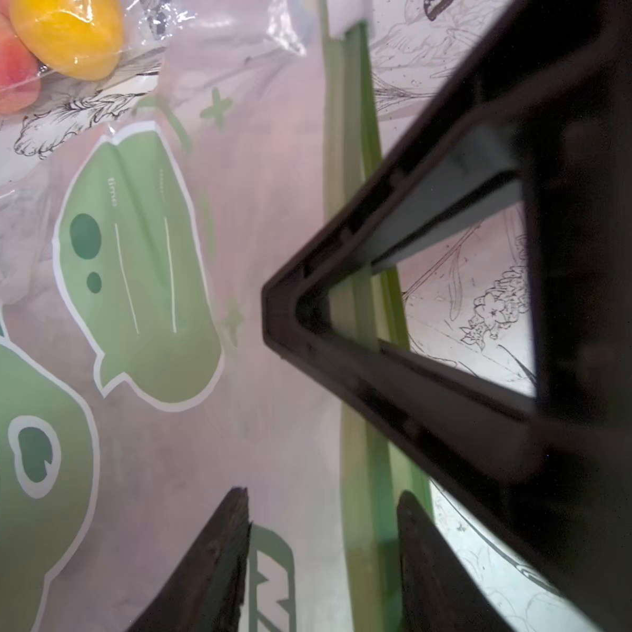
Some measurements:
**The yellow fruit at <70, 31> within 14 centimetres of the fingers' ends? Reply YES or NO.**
NO

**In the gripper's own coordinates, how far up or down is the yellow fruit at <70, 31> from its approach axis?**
up: 13.8 centimetres

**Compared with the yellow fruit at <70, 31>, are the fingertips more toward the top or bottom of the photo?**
bottom

